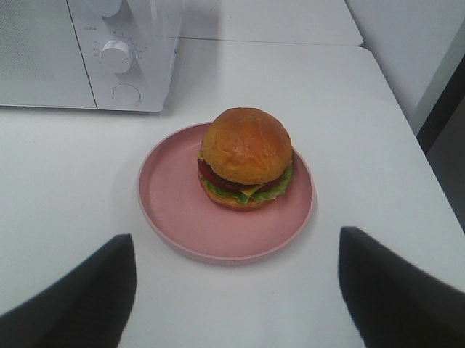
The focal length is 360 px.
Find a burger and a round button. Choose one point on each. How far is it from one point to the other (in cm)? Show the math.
Burger: pixel (244, 159), depth ≈ 36.9 cm
Round button: pixel (126, 93), depth ≈ 50.0 cm
Gap in the image plane ≈ 18.2 cm
Depth gap = 50.0 - 36.9 = 13.1 cm
Total distance = sqrt(gap in the image plane^2 + depth gap^2) = sqrt(18.2^2 + 13.1^2) = 22.4 cm
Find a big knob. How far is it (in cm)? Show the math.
Pixel: (117, 56)
Edges: (108, 66), (127, 44)
Span in the image = sqrt((127 - 108)^2 + (66 - 44)^2) = 29 px
Actual span ≈ 3.6 cm
Depth = focal length * actual span / span in the image = 360 * 3.6 / 29 = 44.7 cm
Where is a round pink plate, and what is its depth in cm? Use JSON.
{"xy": [208, 232], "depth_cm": 40.2}
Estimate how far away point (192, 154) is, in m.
0.48
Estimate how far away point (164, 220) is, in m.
0.41
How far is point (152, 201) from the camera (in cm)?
42.5
